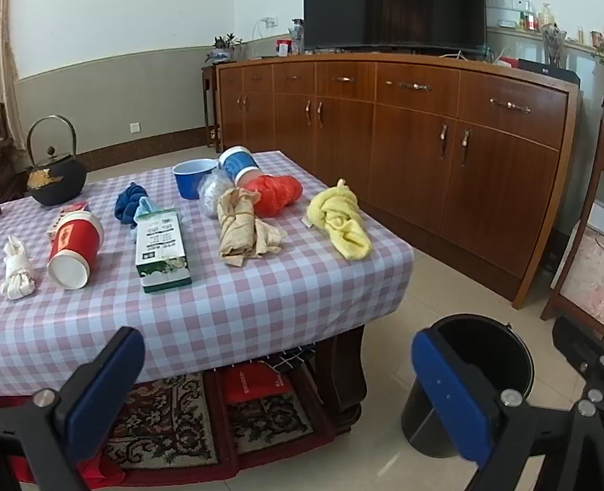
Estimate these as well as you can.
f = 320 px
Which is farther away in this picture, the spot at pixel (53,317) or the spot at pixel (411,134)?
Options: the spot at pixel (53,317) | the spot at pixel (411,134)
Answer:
the spot at pixel (411,134)
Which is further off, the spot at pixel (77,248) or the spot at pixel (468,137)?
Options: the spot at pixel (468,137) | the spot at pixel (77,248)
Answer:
the spot at pixel (468,137)
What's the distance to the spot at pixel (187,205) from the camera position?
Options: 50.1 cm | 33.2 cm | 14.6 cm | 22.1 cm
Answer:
50.1 cm
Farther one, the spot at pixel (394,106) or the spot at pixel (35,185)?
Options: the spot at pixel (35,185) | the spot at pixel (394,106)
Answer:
the spot at pixel (394,106)
